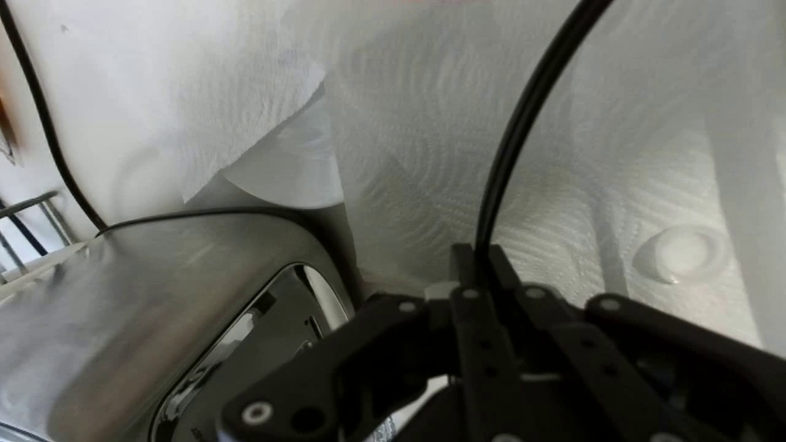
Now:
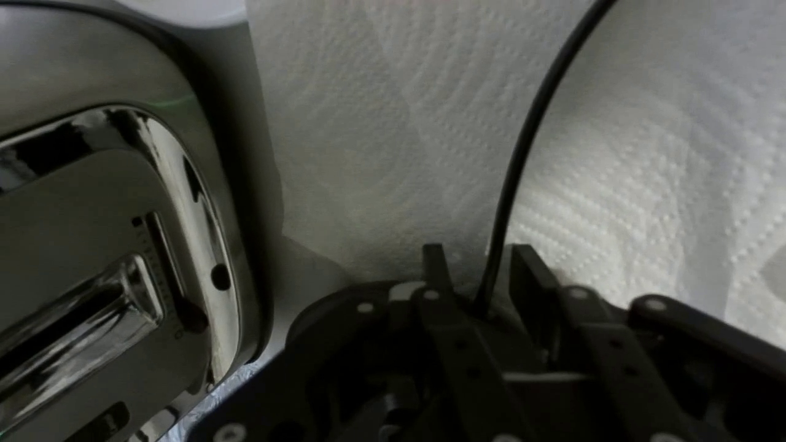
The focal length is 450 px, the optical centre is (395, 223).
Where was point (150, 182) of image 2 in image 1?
[308, 299]
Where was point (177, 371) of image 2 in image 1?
hidden
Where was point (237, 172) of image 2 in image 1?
[347, 278]
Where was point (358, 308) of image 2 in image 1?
on the gripper
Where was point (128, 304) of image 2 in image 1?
hidden
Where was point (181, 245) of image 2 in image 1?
[327, 330]
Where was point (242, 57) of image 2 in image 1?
[342, 217]
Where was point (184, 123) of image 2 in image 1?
[319, 261]
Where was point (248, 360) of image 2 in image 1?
hidden
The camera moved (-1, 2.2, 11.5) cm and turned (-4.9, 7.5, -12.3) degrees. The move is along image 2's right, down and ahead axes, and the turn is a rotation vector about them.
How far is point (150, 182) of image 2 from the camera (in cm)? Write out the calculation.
Same point in image 1: (308, 299)
Lens distortion: small
Corrected for the turn = (308, 299) rotated by (4.9, -7.5, 12.3) degrees = (236, 235)
Disparity in x = 236 - 150 = 86 px
Pixels from centre = 236 - 395 = -159 px
Depth = (focal length * move right - pixels from centre * move ahead) / disparity = (450 * (-1) - (-159) * 11.5) / 86 = (-450 - (-1828.5)) / 86 = 1378.5 / 86 = 16.0 cm
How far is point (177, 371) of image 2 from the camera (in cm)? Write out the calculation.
Same point in image 1: hidden, so can't triangulate
Depth: about 18.4 cm
